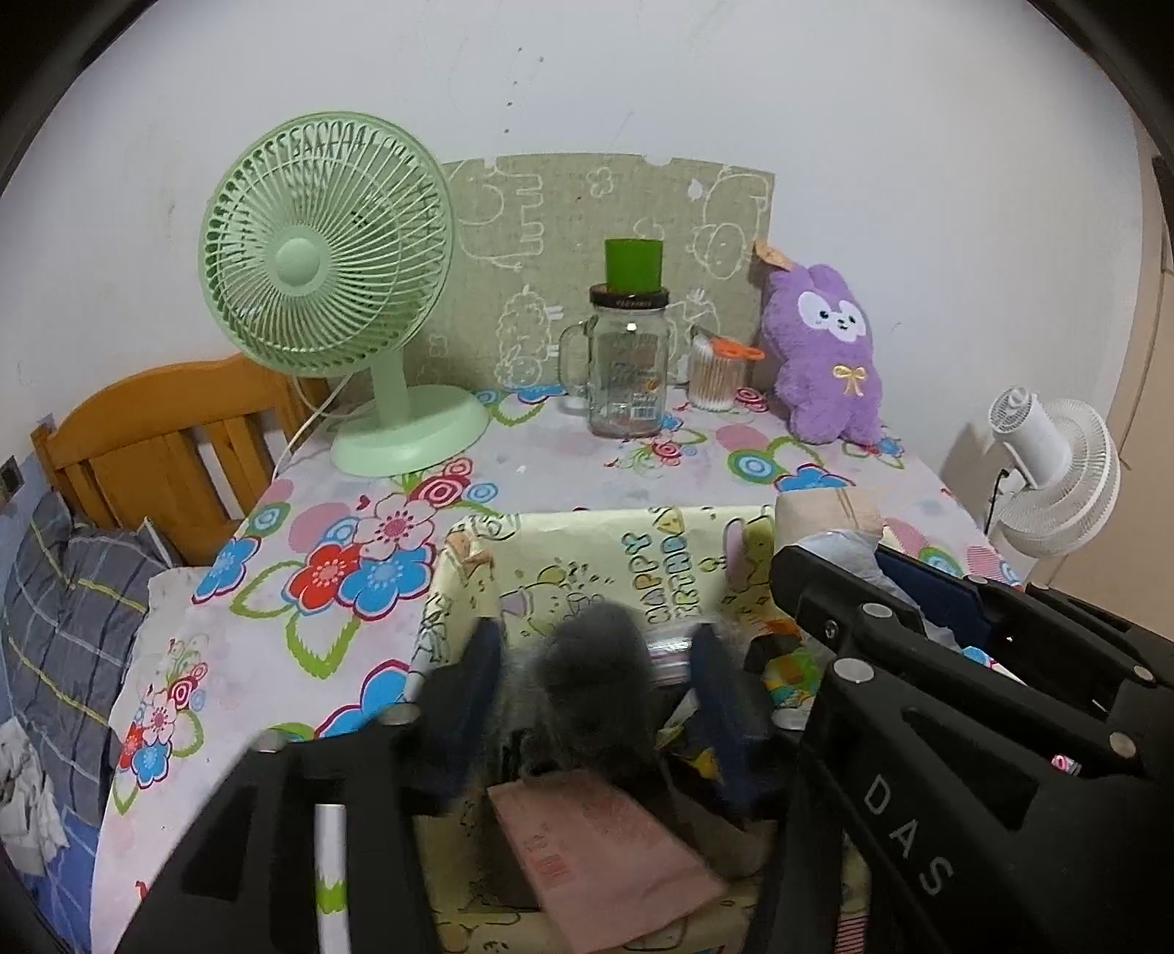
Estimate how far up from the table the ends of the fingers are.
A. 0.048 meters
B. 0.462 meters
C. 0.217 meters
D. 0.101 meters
D. 0.101 meters
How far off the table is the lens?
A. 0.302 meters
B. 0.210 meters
B. 0.210 meters
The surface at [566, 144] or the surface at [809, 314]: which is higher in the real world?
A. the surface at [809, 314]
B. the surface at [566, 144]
B. the surface at [566, 144]
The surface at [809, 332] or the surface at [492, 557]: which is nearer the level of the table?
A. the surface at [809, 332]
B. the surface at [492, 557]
B. the surface at [492, 557]
